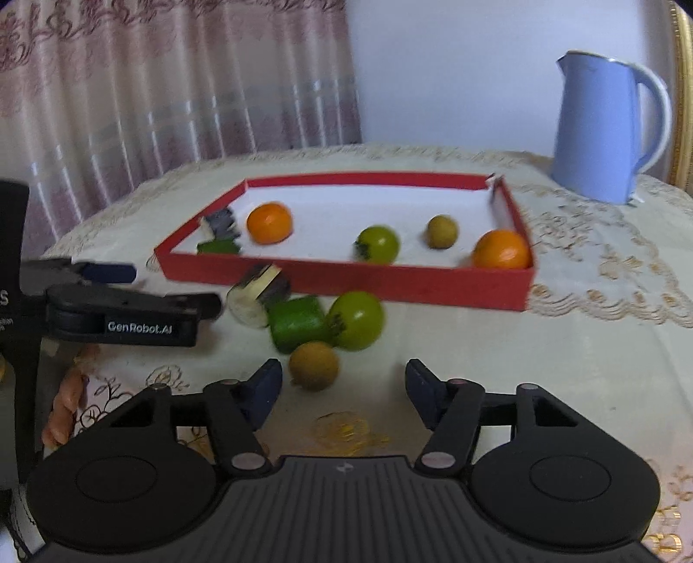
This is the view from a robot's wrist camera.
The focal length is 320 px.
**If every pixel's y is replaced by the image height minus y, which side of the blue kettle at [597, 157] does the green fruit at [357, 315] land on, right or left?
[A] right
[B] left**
B

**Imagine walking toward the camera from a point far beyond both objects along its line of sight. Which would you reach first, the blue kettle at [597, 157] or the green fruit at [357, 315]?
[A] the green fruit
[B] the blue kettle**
B

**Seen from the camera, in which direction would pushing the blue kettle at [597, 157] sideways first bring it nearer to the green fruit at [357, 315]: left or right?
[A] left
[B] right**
A

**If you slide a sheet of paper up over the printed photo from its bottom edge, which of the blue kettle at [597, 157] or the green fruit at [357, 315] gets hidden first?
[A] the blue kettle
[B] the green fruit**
B

